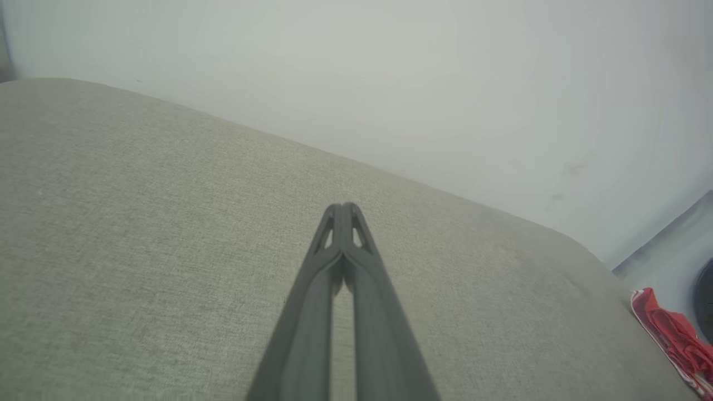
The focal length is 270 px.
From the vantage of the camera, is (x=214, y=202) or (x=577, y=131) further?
(x=577, y=131)

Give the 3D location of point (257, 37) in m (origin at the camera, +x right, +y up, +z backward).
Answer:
(-0.195, 0.312, -0.542)

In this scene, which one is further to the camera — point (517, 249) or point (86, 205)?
point (517, 249)

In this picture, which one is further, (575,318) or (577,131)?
(577,131)

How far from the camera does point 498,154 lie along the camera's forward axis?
720 millimetres

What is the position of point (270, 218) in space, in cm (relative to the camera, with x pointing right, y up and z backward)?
(-8.3, -2.6, -27.1)

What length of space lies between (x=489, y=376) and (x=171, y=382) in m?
0.235

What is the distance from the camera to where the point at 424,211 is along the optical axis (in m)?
0.407

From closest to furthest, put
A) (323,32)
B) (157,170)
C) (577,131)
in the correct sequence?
(157,170), (323,32), (577,131)

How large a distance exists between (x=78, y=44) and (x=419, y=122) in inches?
29.52

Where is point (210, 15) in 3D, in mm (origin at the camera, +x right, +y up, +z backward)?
(-281, 343, -518)

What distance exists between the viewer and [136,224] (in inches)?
8.32

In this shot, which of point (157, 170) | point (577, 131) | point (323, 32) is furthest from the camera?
point (577, 131)

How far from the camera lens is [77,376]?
0.133 metres

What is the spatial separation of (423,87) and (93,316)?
24.92 inches

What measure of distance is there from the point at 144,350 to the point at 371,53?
23.06 inches

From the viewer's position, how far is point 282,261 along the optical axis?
23.6 cm

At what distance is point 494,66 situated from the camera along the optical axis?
0.597 m

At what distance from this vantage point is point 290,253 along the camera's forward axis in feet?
0.806

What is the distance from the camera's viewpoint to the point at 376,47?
56.3 cm

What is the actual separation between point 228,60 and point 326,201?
43.5cm

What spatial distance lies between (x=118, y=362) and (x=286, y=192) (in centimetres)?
20.0

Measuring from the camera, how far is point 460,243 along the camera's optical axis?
1.212 feet
